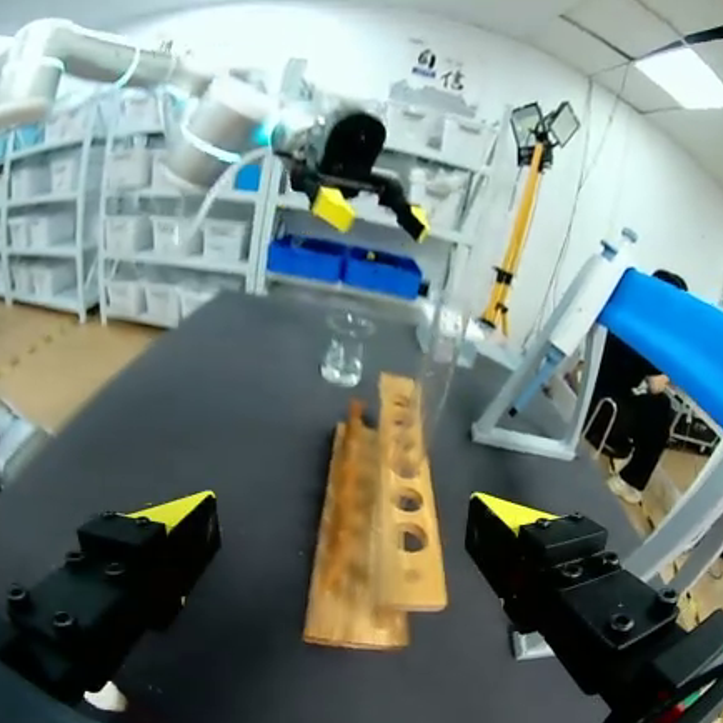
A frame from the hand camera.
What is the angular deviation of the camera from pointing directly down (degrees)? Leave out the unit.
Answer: 65
